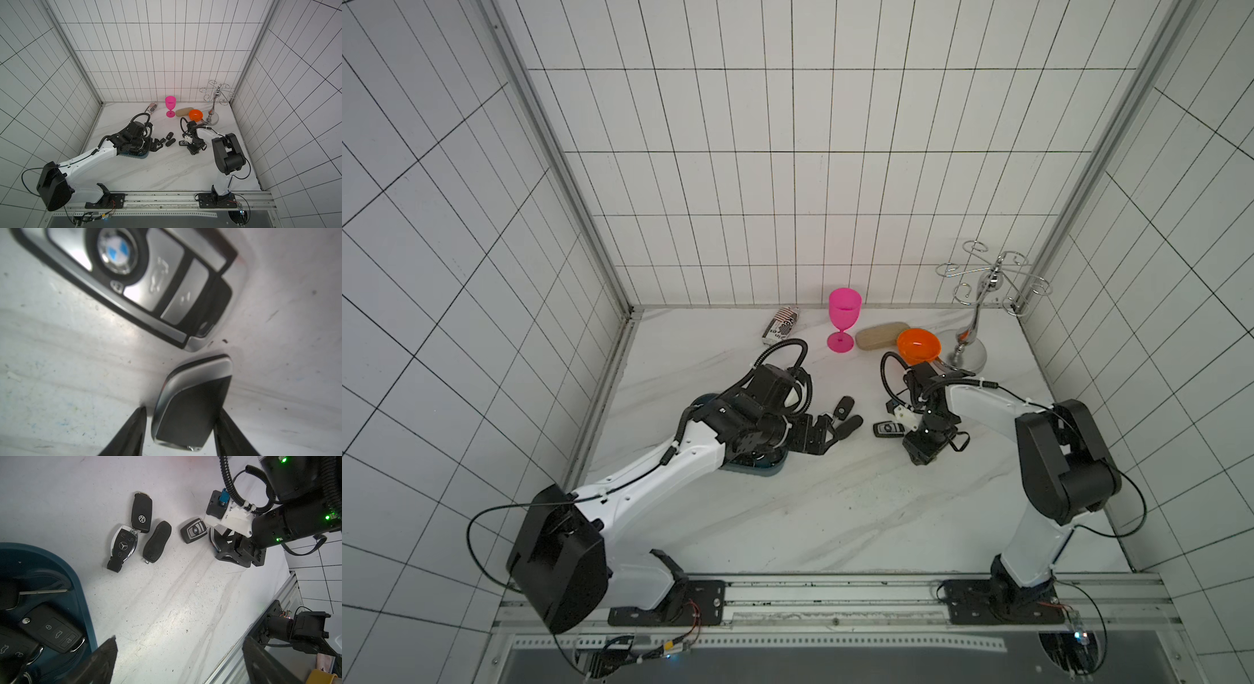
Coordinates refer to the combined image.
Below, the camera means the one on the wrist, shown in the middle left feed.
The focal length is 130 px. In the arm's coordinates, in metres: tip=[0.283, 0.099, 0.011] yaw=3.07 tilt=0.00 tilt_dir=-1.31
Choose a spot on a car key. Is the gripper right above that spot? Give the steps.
Car key: at (189, 405)
Where the gripper would land: (178, 415)
Gap right in the picture ≈ 0.006 m
Gap up in the picture ≈ 0.023 m
Picture right, in the arm's axes = (cos(yaw), sin(yaw)) = (cos(3.07), sin(3.07)) = (-0.997, 0.072)
Picture up, in the arm's axes = (-sin(yaw), cos(yaw)) = (-0.072, -0.997)
Move = gap right × picture right + gap up × picture up = 0.006 × (-0.997, 0.072) + 0.023 × (-0.072, -0.997) = (-0.008, -0.022) m
New position = tip + move = (0.283, 0.099) + (-0.008, -0.022) = (0.275, 0.077) m
Distance to move = √((-0.008)² + (-0.022)²) = 0.023 m
Lined up (within 0.02 m)? 0.023 ≥ 0.02, so no
